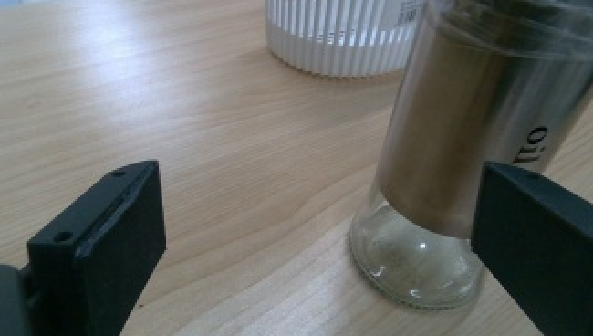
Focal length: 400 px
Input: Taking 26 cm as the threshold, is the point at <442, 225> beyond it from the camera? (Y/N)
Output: N.
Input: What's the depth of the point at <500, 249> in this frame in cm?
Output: 9.0 cm.
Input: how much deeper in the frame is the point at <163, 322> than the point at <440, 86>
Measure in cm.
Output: 4.7 cm.
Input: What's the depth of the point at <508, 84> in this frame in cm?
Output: 10.7 cm.
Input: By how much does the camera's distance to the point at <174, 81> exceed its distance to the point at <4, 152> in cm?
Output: 6.9 cm.
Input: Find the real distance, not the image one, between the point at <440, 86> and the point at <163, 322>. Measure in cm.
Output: 14.0 cm.
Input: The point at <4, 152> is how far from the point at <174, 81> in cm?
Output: 12.1 cm.
